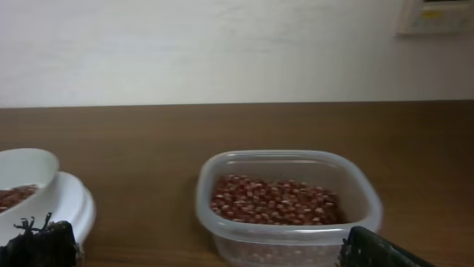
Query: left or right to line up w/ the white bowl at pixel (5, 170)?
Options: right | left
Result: left
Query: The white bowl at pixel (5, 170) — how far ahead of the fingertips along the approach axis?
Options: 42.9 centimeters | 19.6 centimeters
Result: 19.6 centimeters
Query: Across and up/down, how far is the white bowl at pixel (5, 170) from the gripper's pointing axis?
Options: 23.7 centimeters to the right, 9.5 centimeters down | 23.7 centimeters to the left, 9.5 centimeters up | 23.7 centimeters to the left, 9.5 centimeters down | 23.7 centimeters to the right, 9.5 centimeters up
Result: 23.7 centimeters to the left, 9.5 centimeters down
